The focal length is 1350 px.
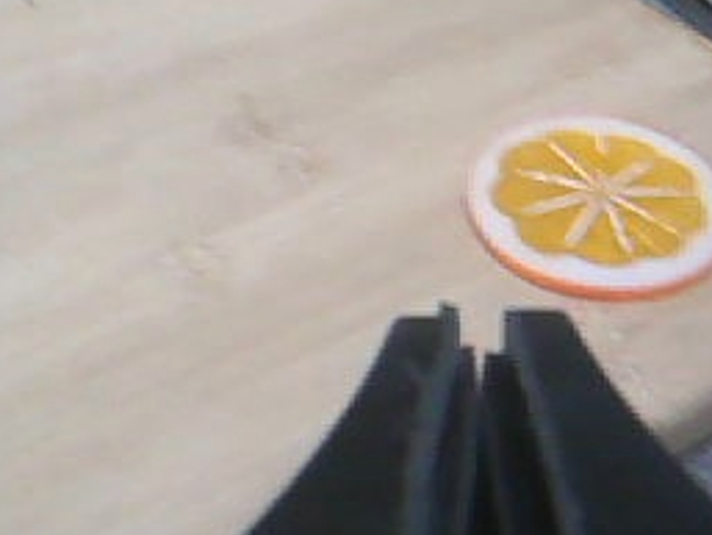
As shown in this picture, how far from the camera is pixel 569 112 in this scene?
0.324 metres

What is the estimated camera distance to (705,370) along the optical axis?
0.268m

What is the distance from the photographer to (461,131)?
1.051 ft

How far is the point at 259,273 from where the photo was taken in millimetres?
290

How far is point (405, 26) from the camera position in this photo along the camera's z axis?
1.150 ft

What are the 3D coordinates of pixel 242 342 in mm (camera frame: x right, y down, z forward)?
(-22, 14, 277)

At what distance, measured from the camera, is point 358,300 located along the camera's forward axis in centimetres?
28.4

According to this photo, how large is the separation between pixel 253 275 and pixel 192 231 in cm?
1.9

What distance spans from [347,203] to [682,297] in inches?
3.01

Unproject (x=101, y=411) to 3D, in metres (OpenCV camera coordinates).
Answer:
(-0.047, 0.026, 0.266)

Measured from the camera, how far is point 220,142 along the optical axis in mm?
320

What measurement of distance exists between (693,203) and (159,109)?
12.9cm

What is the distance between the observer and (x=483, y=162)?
0.307 metres

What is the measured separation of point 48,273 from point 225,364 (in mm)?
46

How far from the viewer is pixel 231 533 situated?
247 mm

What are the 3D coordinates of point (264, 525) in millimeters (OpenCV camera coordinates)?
(-5, 16, 87)

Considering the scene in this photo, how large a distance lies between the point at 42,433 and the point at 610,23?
6.97 inches

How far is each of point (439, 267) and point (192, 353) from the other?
5.4cm
